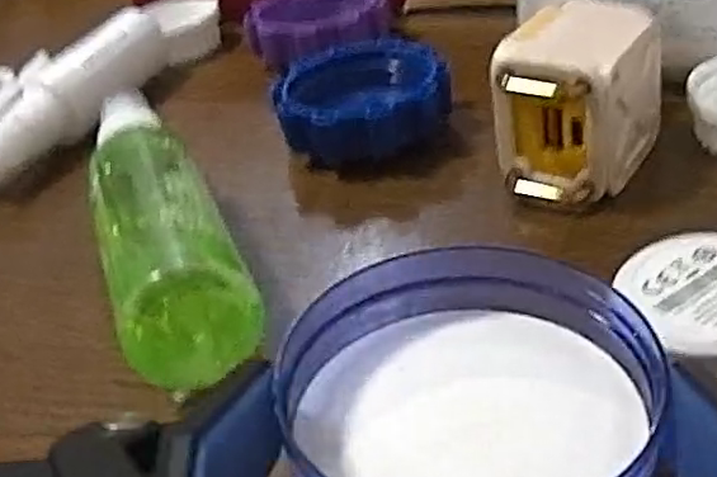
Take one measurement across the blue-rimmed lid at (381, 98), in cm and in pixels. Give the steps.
True size ≈ 5.1 cm
Edges: (279, 120), (450, 85)
Size in the image = √((450 - 279)² + (120 - 85)²) = 175 px
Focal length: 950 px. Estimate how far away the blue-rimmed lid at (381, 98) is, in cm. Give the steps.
Depth = focal length · true size / size in the image = 950 · 5.1 / 175 = 27.7 cm
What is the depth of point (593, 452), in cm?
13.8
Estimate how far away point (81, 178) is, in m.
0.30
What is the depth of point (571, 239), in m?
0.24
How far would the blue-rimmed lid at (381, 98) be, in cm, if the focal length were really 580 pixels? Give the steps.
Depth = focal length · true size / size in the image = 580 · 5.1 / 175 = 16.9 cm
